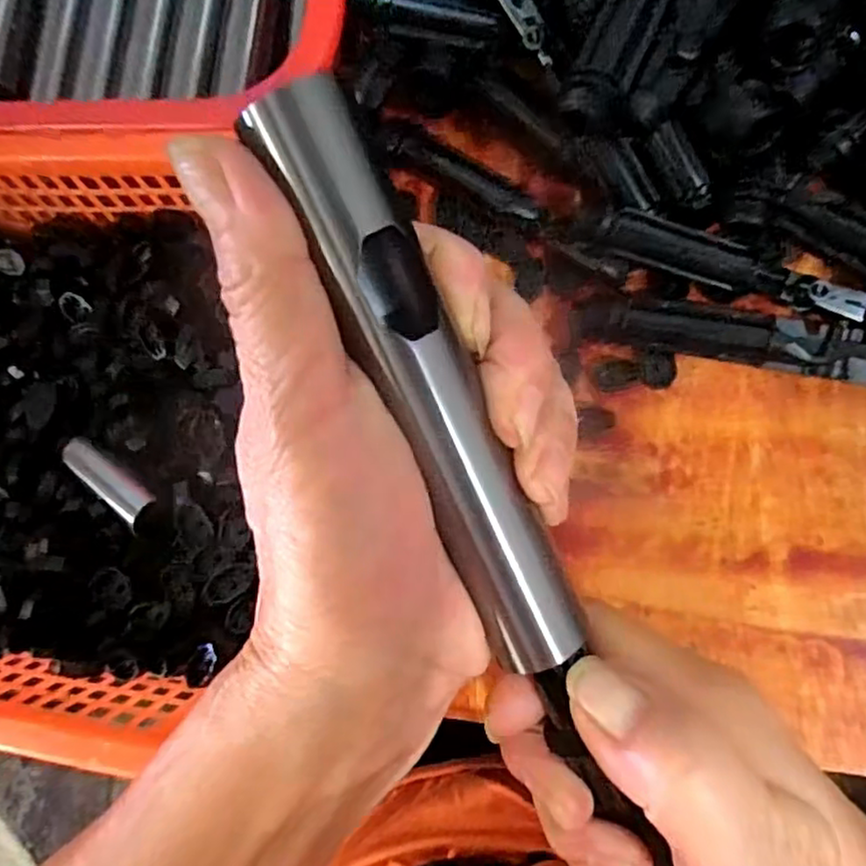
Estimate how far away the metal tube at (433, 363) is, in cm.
15.6
